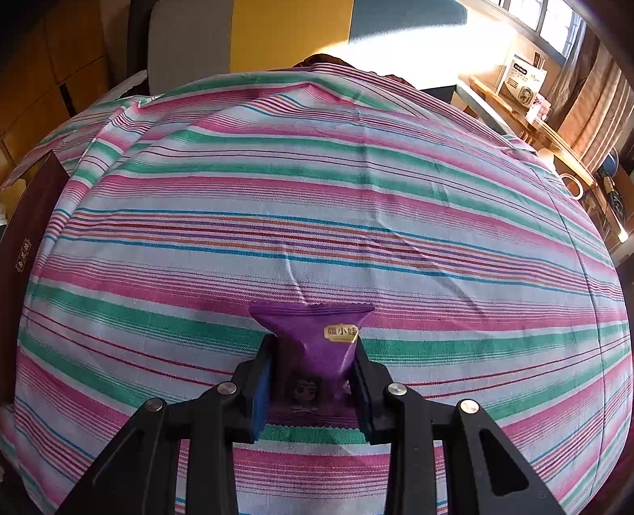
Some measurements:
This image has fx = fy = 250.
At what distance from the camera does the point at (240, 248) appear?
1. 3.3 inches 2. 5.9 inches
2. 5.9 inches
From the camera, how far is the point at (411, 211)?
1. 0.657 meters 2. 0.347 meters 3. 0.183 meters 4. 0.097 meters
3. 0.183 meters
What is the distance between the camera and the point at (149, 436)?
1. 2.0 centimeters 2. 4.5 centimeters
2. 4.5 centimeters
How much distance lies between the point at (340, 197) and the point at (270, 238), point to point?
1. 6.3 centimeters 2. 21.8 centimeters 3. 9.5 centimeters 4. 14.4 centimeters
1. 6.3 centimeters
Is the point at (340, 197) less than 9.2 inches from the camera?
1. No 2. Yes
2. Yes
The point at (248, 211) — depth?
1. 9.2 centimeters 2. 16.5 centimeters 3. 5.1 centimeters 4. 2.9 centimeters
2. 16.5 centimeters
